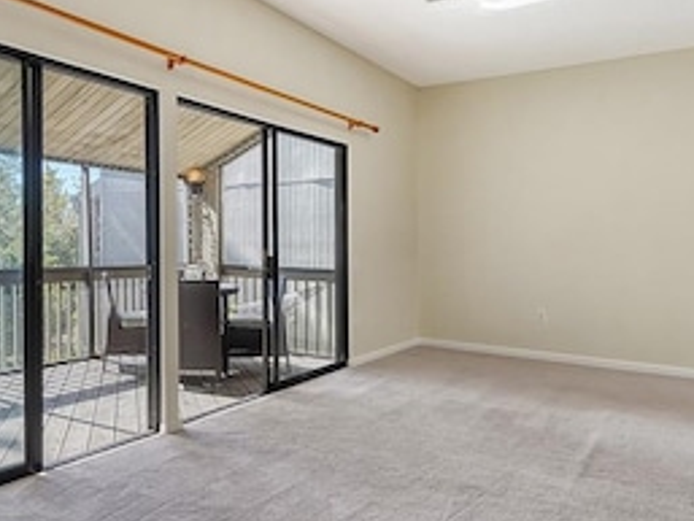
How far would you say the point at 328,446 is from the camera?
12.5ft

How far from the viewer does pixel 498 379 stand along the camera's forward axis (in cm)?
603

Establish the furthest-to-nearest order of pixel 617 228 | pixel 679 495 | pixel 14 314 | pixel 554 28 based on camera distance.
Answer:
pixel 617 228
pixel 554 28
pixel 679 495
pixel 14 314

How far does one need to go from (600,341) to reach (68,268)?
5.22 metres

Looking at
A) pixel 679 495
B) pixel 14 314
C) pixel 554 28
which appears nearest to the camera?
pixel 14 314

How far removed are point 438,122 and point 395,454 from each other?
4599 mm

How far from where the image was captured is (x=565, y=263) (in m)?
7.09

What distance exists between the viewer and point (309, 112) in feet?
17.6

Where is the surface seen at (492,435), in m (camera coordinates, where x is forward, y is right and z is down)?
(4.30, 0.77, 1.03)

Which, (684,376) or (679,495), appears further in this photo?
(684,376)

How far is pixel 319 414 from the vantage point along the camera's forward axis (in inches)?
176

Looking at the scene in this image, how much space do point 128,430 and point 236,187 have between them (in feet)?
9.82

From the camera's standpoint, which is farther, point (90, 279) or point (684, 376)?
point (684, 376)

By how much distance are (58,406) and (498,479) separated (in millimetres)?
2643

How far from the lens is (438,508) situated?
3092 millimetres

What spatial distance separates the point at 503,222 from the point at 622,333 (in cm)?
143

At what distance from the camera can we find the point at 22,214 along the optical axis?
2.85 meters

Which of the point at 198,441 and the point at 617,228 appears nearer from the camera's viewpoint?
the point at 198,441

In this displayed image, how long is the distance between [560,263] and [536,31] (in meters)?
2.35

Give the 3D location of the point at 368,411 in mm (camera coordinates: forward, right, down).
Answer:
(4647, 73, 1017)

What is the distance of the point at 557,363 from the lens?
7.00 metres

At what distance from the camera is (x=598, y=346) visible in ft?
23.0

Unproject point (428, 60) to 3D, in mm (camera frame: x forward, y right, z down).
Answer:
(6499, 663, -1910)
